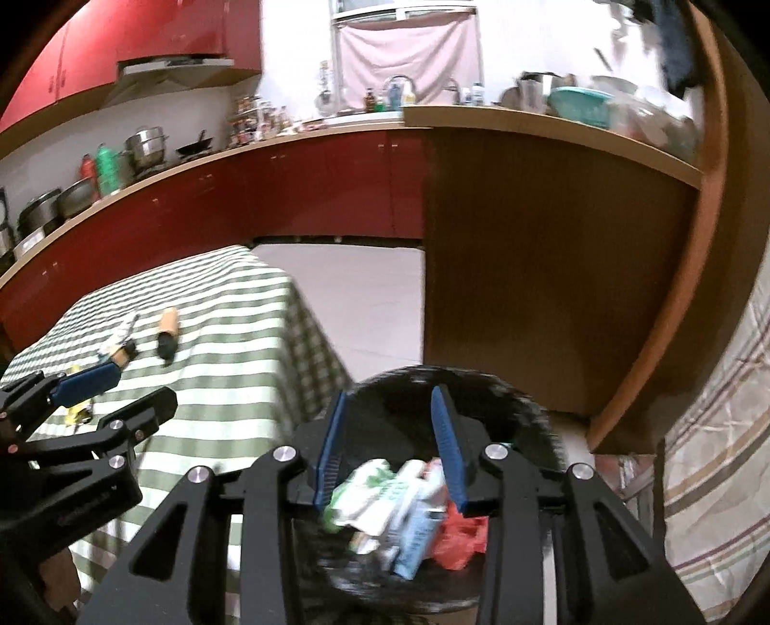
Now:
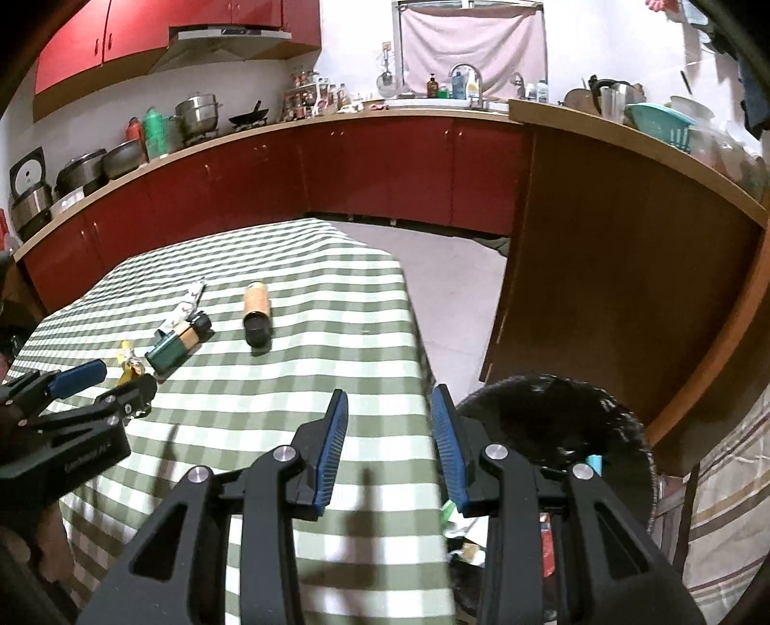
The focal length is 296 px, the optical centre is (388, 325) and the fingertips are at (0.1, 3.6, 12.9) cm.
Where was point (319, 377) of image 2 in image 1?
[201, 378]
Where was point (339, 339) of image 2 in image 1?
[221, 347]
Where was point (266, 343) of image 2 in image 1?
[171, 356]
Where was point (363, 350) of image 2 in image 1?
[238, 354]
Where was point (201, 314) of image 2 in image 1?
[131, 338]
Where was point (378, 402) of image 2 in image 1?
[240, 394]
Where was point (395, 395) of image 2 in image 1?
[254, 387]
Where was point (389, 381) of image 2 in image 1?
[252, 376]
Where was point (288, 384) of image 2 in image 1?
[179, 385]
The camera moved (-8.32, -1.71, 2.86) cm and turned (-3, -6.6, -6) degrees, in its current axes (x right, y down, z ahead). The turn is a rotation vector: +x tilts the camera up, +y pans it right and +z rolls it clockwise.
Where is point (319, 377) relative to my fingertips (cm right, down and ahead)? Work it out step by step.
Same point in image 1: (201, 378)
Lens distortion: too large to triangulate
Estimated depth: about 18.6 cm
Right of the camera: about -4.5 cm
Down from the camera: about 3.4 cm
From the fingertips = (right, down, depth) - fingertips = (-4.5, 3.4, 18.6) - (0.1, 3.6, 12.9) = (-4.6, -0.2, 5.7) cm
Between the fingers? no
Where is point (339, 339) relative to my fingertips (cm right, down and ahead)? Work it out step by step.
Same point in image 1: (221, 347)
Lens distortion: too large to triangulate
Estimated depth: about 21.7 cm
Right of the camera = (x - centre x) * depth / focal length = (339 - 388) * 21.7 / 296 = -3.6 cm
Down from the camera = (y - centre y) * depth / focal length = (339 - 325) * 21.7 / 296 = 1.0 cm
From the fingertips = (right, down, depth) - fingertips = (-3.6, 1.0, 21.7) - (0.1, 3.6, 12.9) = (-3.7, -2.6, 8.8) cm
Between the fingers? no
